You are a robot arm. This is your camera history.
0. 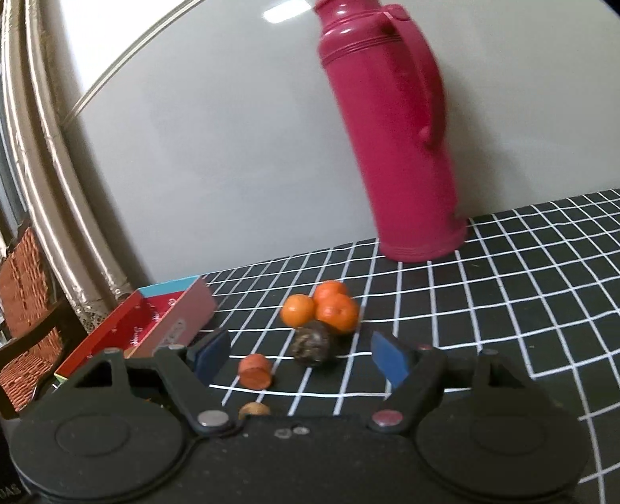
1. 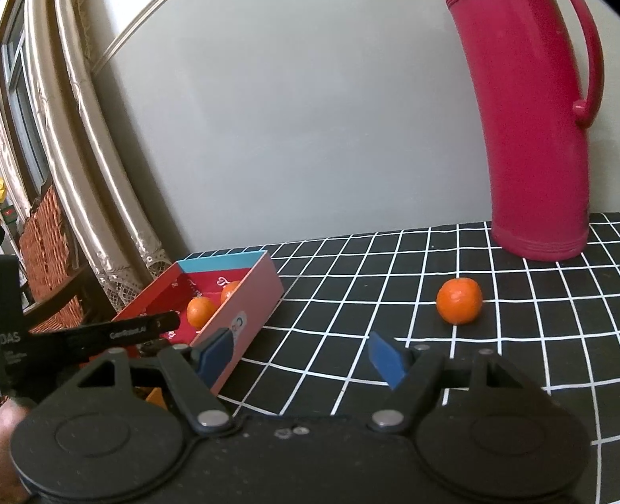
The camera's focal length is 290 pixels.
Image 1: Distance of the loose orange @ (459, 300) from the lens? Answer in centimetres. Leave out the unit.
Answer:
20.8
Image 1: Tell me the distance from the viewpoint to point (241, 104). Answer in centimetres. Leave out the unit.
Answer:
43.9
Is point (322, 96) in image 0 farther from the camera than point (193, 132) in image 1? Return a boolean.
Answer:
False
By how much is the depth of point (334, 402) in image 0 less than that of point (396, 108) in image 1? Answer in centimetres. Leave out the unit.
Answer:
13.5
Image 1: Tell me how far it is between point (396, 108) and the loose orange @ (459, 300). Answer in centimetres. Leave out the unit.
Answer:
27.2
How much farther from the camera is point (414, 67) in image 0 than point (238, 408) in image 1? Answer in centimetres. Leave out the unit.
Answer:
5.4
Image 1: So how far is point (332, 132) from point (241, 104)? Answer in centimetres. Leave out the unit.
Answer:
16.3
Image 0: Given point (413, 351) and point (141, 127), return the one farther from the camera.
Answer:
point (141, 127)
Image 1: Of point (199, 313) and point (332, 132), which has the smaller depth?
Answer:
point (199, 313)
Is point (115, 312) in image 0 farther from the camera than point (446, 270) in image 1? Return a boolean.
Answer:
True
